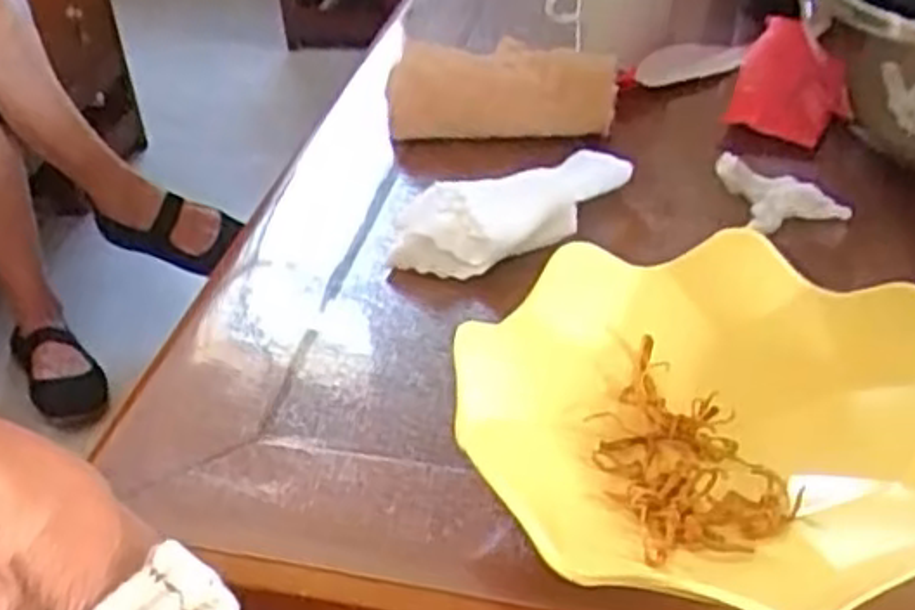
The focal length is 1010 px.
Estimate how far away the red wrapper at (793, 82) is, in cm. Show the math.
Endpoints: (801, 22), (764, 135)
True size ~ 8.2 cm
Apparent size = sqrt((801 - 764)**2 + (135 - 22)**2) = 119 px
Distance from the camera = focal length * true size / apparent size = 1010 * 8.2 / 119 = 69.6 cm
